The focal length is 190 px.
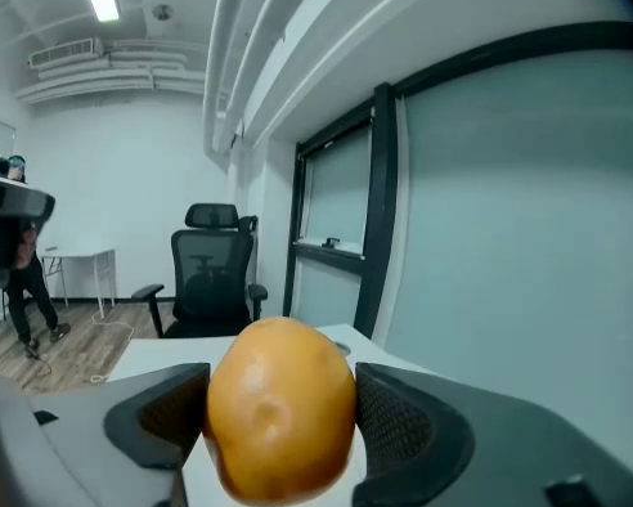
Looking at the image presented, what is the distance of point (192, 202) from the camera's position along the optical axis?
224.0 centimetres

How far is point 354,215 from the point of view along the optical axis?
1209mm

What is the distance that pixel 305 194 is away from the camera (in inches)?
67.02

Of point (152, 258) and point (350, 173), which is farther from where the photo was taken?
point (152, 258)

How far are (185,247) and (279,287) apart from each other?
3.139 ft

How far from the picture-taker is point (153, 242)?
6.563 ft

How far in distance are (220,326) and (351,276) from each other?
900mm

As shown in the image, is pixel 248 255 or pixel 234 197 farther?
pixel 234 197

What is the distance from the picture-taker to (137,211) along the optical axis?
1832mm

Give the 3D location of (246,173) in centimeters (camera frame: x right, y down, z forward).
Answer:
(-82.5, -99.5, 218.3)

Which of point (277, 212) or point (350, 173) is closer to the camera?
point (350, 173)

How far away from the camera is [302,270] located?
177.4 centimetres

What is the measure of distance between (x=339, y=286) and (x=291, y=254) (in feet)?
2.145

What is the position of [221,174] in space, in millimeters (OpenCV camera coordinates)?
(-1282, -1134, 2420)

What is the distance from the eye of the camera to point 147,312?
69.95 inches

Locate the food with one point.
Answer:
[279,407]

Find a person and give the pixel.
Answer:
(27, 282)

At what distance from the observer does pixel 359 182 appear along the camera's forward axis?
3.821 feet

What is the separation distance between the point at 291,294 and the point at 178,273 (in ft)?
3.516
